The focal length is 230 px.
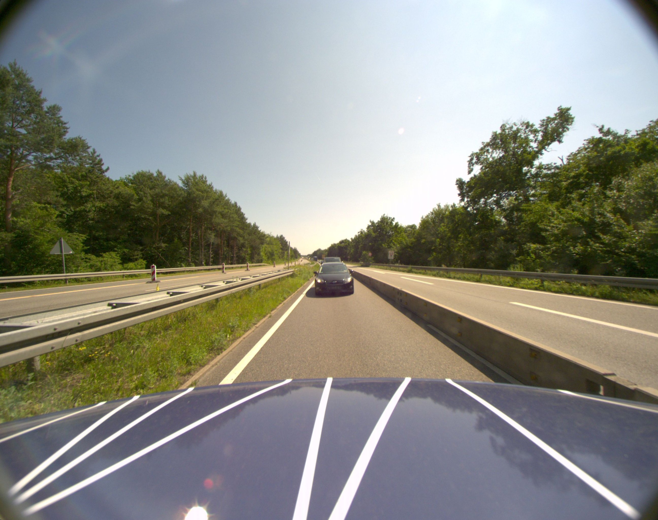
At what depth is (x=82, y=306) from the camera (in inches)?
310

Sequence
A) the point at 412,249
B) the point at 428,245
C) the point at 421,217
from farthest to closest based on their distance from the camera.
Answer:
the point at 412,249
the point at 421,217
the point at 428,245

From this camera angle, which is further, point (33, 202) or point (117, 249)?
point (117, 249)

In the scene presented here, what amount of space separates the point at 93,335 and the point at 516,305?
10486mm

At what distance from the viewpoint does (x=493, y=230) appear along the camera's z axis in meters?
32.8

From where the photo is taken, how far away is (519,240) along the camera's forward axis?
944 inches

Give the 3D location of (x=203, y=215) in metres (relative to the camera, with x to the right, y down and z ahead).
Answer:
(-21.44, -7.97, 39.14)

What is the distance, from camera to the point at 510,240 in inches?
1019

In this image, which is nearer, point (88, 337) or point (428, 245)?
point (88, 337)

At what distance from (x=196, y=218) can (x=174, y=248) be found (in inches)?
368

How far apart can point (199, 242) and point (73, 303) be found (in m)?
37.1

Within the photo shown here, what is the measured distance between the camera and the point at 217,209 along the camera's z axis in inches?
1402

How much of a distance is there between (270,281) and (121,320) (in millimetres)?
7303

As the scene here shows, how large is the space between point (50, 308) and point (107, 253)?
27332mm

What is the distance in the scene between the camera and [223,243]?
48.3 meters

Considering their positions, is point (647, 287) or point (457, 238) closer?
point (647, 287)

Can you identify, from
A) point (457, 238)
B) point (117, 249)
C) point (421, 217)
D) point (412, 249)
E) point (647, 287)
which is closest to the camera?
point (647, 287)

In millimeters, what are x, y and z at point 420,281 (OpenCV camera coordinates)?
(6471, 1352, 16545)

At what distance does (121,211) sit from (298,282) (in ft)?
87.2

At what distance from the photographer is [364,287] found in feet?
45.0

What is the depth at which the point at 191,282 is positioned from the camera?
55.0ft

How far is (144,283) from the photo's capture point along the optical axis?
16.6 m

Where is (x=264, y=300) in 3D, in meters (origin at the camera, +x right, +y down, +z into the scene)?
(-2.47, 1.42, 8.61)
